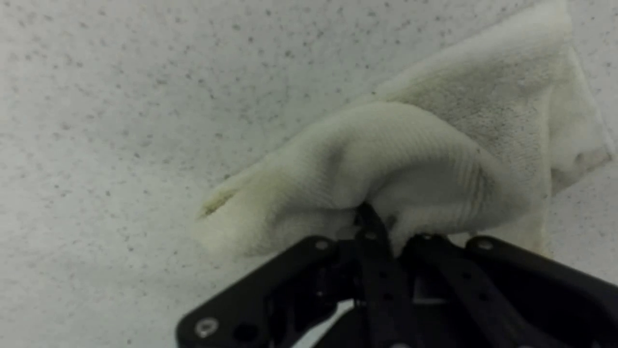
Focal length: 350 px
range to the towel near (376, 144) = 13.7 centimetres
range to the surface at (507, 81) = 13.8 centimetres
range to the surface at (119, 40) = 12.3 centimetres
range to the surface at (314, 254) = 11.4 centimetres
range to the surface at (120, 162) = 14.9 centimetres
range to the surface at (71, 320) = 20.1 centimetres
